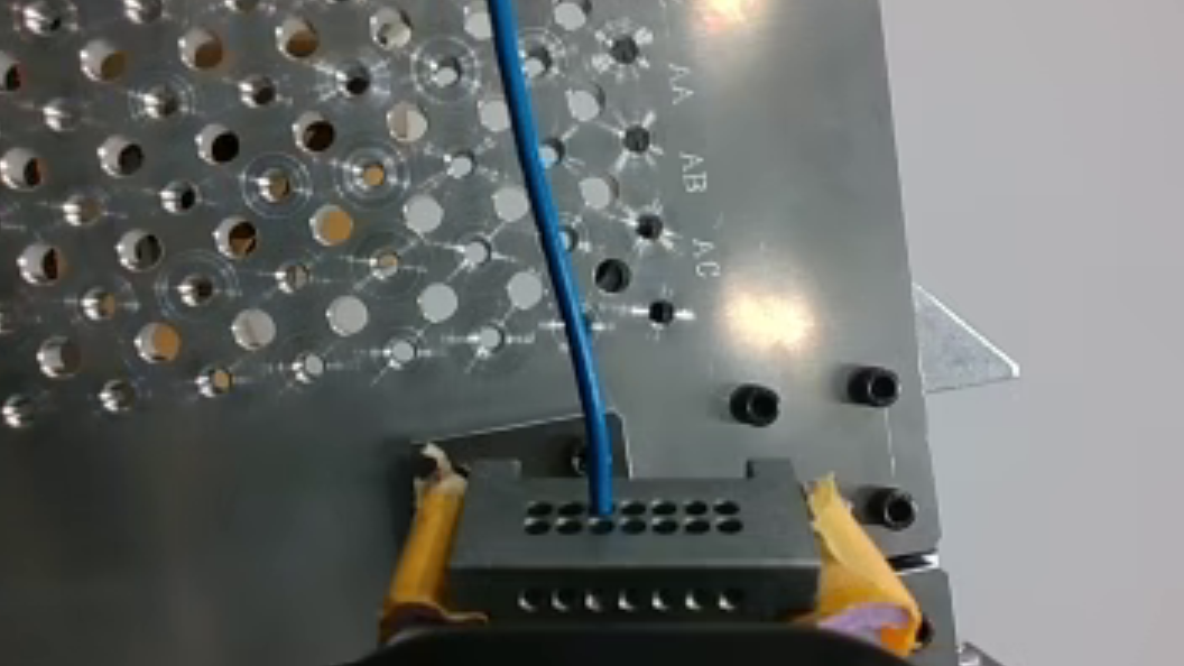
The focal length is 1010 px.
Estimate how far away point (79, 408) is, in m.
0.218
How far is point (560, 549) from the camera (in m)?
0.110
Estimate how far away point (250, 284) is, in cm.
22.1
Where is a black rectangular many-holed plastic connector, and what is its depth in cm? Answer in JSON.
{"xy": [704, 556], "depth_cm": 10.8}
